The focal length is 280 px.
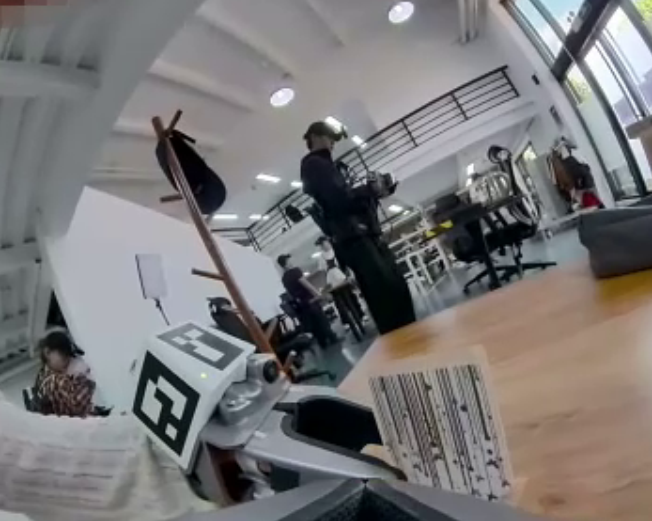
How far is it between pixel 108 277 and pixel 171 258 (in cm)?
112.3

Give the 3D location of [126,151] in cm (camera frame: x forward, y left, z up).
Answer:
(530.8, 397.3, 233.5)

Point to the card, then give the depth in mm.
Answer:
[442,424], 132 mm

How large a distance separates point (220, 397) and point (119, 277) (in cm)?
333.9

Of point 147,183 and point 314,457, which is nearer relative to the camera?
point 314,457

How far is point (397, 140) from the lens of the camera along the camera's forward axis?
6.313 m

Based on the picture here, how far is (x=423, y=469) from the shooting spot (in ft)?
0.459

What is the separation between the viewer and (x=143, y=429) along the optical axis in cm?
15.7

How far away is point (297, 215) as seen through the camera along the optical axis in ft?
23.536

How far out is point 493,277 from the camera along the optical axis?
1671mm

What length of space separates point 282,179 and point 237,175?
110.1 centimetres

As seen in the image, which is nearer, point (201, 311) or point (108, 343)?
point (108, 343)

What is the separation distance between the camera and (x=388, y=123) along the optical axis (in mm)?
6402

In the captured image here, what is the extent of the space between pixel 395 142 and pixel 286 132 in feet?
8.121

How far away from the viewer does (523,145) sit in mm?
5901

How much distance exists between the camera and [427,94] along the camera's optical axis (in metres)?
5.963

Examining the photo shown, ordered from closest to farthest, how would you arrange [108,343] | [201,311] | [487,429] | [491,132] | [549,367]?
[487,429], [549,367], [108,343], [201,311], [491,132]

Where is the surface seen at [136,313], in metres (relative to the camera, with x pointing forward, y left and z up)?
(2.686, 1.967, -0.447)
